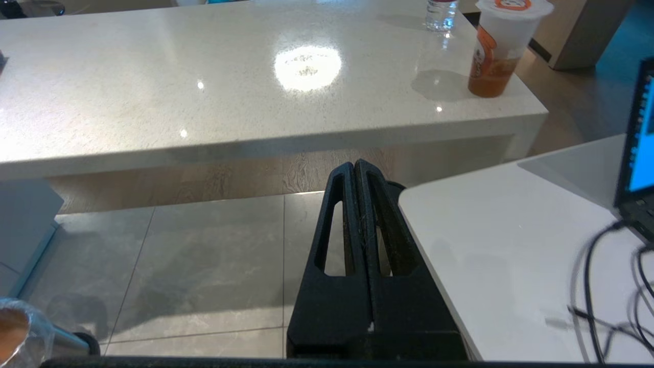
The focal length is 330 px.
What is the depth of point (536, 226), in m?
0.479
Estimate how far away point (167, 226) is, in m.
1.410
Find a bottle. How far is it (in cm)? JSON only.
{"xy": [443, 24], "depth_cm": 68.3}
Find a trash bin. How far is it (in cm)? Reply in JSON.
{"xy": [34, 341], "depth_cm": 93.0}
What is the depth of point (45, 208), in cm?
132.3
